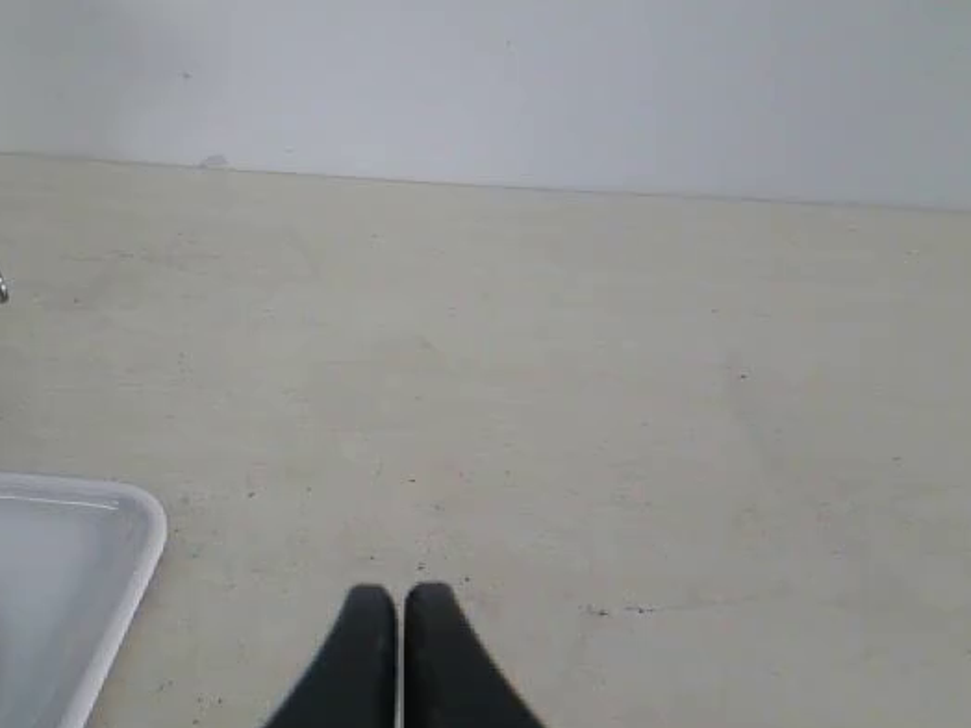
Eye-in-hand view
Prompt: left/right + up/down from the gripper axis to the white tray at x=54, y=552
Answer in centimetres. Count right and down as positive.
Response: -13.9, 11.2

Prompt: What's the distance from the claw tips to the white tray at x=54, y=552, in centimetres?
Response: 28.5

